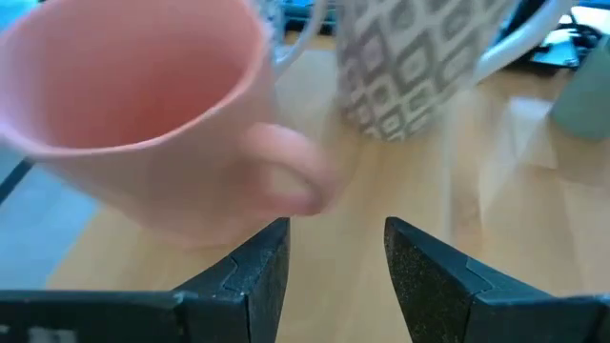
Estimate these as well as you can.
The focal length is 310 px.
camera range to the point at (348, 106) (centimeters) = 19
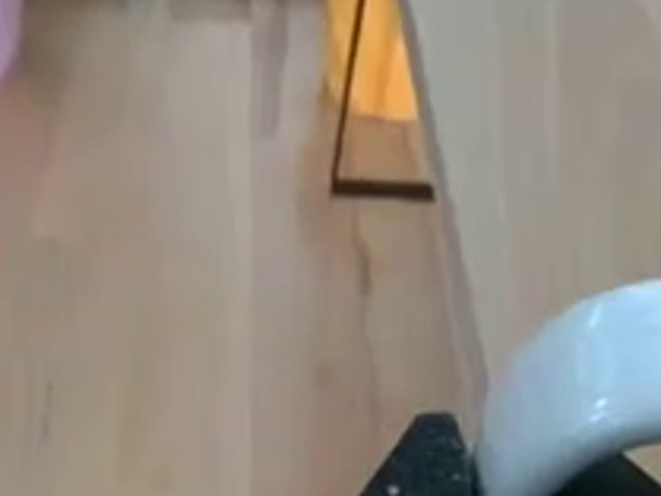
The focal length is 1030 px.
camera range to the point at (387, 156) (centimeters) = 52
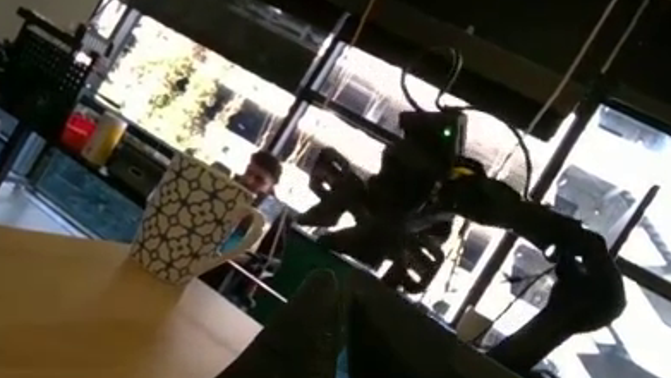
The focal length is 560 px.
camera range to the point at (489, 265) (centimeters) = 292
